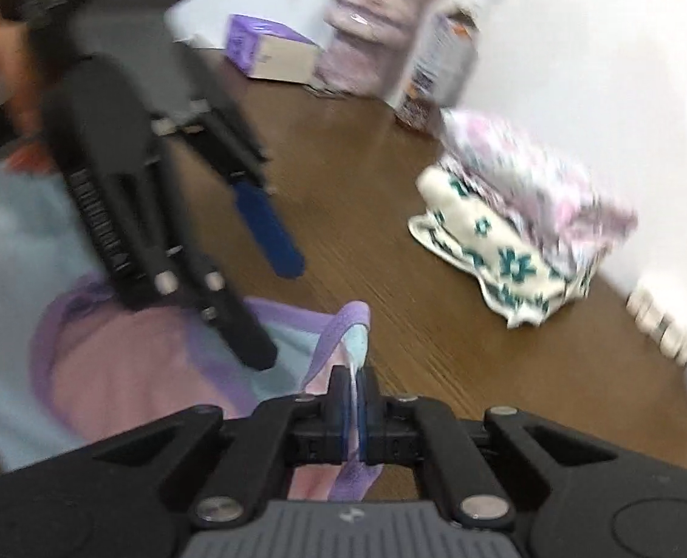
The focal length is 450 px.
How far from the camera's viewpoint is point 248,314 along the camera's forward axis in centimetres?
18.1

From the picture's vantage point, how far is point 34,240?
233 millimetres

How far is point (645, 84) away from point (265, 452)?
1.827 feet

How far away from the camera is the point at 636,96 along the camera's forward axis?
16.51 inches

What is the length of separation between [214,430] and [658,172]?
1.754 ft

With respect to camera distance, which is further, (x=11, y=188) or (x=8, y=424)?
(x=11, y=188)

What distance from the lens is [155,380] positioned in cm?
20.7

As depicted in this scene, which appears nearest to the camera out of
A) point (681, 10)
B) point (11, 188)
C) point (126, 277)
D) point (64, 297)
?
point (126, 277)

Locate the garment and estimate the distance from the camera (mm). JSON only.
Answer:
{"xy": [124, 373], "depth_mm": 204}

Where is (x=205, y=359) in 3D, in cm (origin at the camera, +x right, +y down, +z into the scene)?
(-6.9, 4.0, 21.8)

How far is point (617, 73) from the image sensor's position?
1.416ft

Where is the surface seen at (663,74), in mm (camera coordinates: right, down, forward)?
(366, -232, 386)

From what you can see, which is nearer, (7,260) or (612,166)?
(7,260)

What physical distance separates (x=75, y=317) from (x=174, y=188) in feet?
0.340

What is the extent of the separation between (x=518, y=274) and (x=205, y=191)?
258mm

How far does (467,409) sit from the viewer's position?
0.264 m

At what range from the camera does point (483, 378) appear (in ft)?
0.946

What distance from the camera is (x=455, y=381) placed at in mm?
278
